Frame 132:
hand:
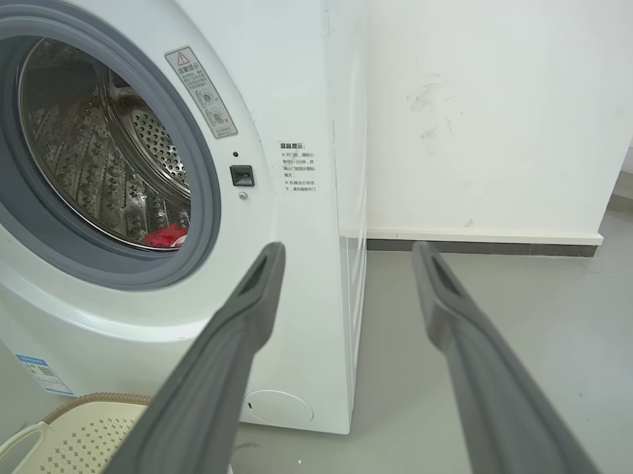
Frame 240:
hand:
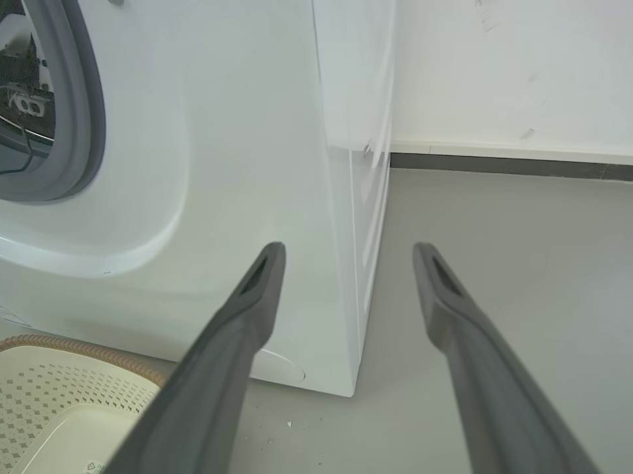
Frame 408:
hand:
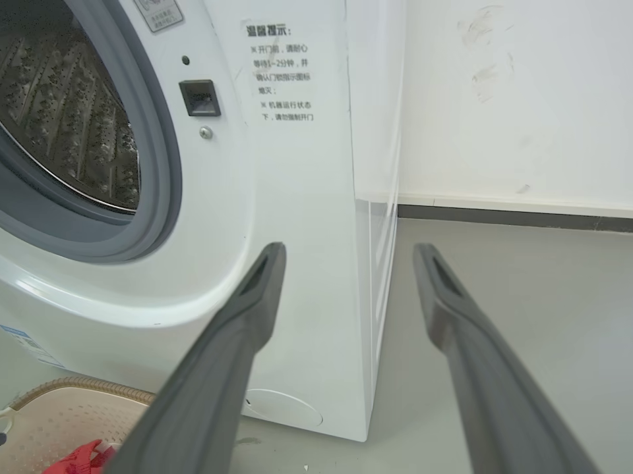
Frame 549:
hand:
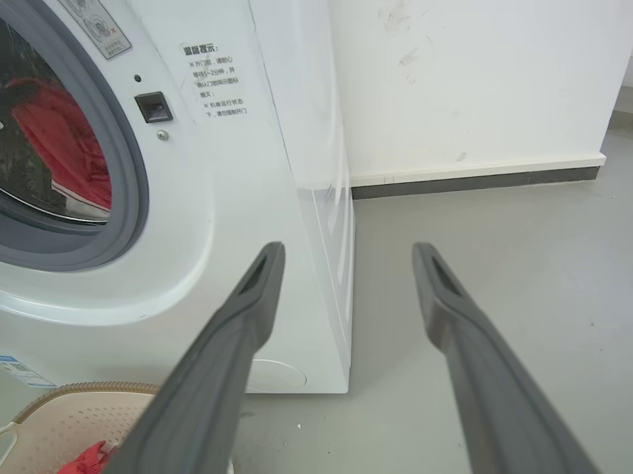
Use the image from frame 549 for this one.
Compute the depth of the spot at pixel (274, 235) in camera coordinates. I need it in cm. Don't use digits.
Thirty centimetres
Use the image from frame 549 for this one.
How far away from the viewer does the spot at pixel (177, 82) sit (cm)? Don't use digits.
Twenty-two centimetres
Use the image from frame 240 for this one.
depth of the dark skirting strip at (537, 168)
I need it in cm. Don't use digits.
Seventy-one centimetres
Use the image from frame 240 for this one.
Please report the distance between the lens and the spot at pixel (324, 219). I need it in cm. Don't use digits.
Twenty centimetres
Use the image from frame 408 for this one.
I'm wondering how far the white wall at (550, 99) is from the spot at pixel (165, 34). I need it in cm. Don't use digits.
Seventy-two centimetres
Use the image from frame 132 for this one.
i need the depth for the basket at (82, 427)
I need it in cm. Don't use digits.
Fifty-one centimetres
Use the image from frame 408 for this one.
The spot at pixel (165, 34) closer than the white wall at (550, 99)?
Yes
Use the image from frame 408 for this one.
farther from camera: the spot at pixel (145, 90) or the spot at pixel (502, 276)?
The spot at pixel (502, 276)
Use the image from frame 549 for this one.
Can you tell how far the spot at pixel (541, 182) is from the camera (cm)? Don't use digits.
Eighty-four centimetres
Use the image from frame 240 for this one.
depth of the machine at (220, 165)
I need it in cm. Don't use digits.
Nineteen centimetres
